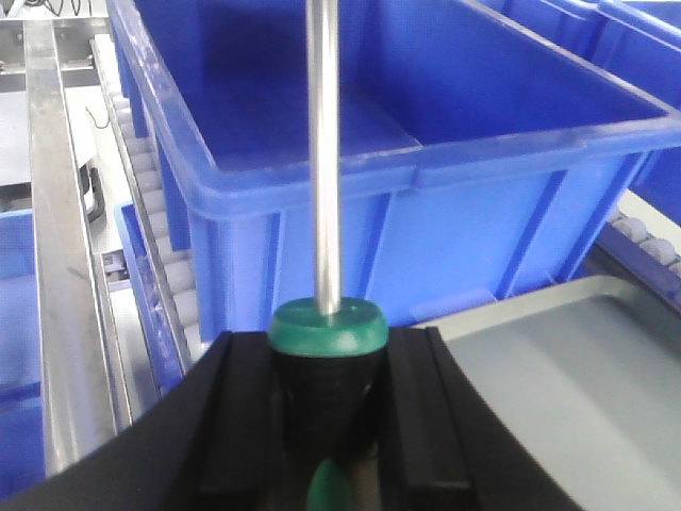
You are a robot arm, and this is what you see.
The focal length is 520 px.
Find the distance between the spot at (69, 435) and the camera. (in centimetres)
29.9 centimetres
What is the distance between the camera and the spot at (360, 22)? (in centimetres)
69.7 centimetres
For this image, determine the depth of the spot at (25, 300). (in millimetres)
1033 millimetres
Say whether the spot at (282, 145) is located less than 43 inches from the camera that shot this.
yep
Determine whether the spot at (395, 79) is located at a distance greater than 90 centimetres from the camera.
nope
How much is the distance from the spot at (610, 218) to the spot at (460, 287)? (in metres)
0.284 metres
